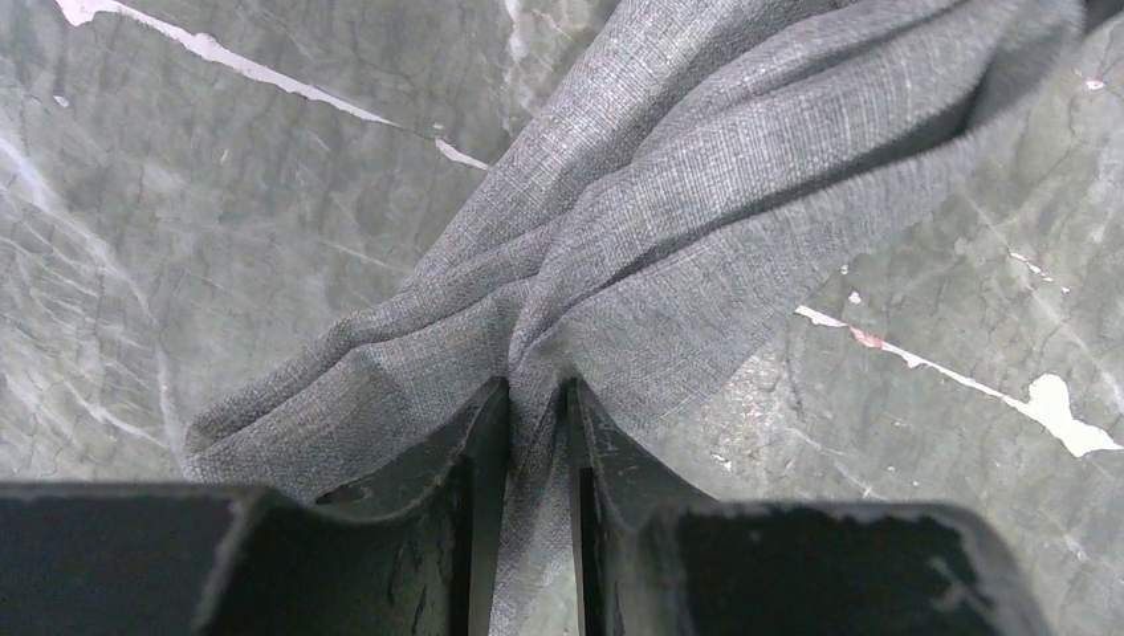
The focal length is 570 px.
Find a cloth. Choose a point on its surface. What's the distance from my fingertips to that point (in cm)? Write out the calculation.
Where the fingertips would meet: at (537, 389), depth ≈ 14.9 cm
Cloth: at (758, 129), depth ≈ 12.3 cm
Ahead = object depth − fingertip depth = 12.3 − 14.9 = -2.6 cm
Right of the fingertips ≈ 4.9 cm
Down from the fingertips ≈ -5.9 cm
Straight-line distance = √(ahead² + right² + down²) = √((-2.6)² + 4.9² + (-5.9)²) = 8.1 cm
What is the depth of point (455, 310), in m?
0.149
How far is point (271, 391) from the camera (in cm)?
14.6
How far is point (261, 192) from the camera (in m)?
0.155
